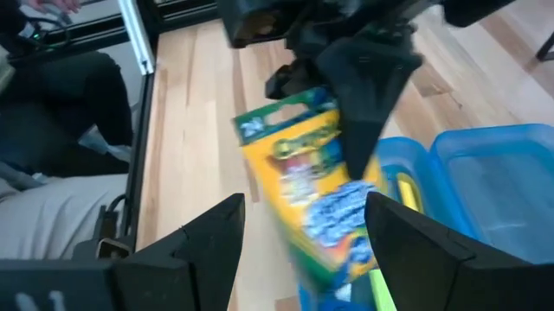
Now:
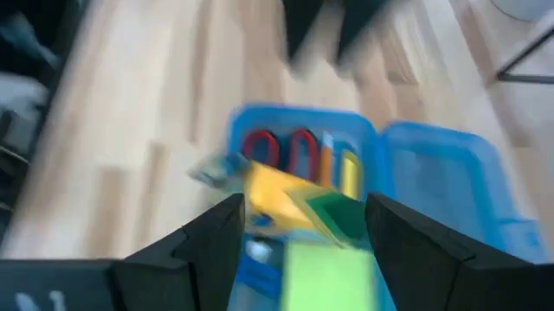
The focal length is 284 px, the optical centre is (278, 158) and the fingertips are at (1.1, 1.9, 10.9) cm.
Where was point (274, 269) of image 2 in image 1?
[365, 305]
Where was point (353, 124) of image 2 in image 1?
[401, 148]
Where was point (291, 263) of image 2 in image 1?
[378, 295]
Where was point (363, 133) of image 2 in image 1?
[414, 153]
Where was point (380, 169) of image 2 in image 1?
[440, 183]
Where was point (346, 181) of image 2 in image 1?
[406, 201]
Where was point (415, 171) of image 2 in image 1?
[478, 175]
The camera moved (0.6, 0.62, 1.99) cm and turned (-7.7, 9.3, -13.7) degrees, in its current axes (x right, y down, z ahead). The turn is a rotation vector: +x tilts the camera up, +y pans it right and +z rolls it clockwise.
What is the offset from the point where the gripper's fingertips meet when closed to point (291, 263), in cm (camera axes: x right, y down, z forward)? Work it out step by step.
Same point in image 1: (378, 295)
Lens distortion: small
Without the rotation = (378, 295) rotated by (7.7, -9.3, 13.7) degrees = (298, 260)
Disparity in x = 298 - 291 = 7 px, too small to triangulate
Depth ≈ 21.6 cm
Right of the camera = (x - centre x) · depth / focal length = (291 - 278) · 21.6 / 284 = 1.0 cm
Down from the camera = (y - centre y) · depth / focal length = (263 - 158) · 21.6 / 284 = 8.0 cm
Offset = (right, down, depth) - fingertips = (1.0, 8.0, 21.6) - (1.1, 1.9, 10.9) = (-0.1, 6.1, 10.7) cm
Between the fingers? no
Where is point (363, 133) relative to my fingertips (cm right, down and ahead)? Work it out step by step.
Same point in image 1: (414, 153)
Lens distortion: small
Without the rotation = (414, 153) rotated by (7.7, -9.3, 13.7) degrees = (364, 142)
Disparity in y = 142 - 133 = 9 px, too small to triangulate
Depth ≈ 29.0 cm
Right of the camera = (x - centre x) · depth / focal length = (363 - 278) · 29.0 / 284 = 8.7 cm
Down from the camera = (y - centre y) · depth / focal length = (133 - 158) · 29.0 / 284 = -2.6 cm
Offset = (right, down, depth) - fingertips = (8.7, -2.6, 29.0) - (1.1, 1.9, 10.9) = (7.6, -4.5, 18.1) cm
Between the fingers? no
